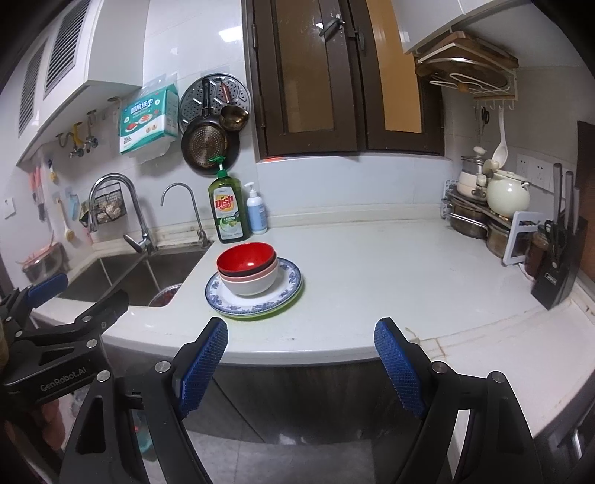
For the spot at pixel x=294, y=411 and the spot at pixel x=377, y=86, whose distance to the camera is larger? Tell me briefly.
The spot at pixel x=377, y=86, by depth.
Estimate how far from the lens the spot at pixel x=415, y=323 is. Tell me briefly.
Around 0.352 m.
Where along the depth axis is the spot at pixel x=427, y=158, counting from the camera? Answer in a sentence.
It's 0.683 m away.
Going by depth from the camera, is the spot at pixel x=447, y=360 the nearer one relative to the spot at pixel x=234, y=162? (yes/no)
yes
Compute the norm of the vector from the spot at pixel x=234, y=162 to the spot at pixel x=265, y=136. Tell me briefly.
Straight line: 0.147 m.
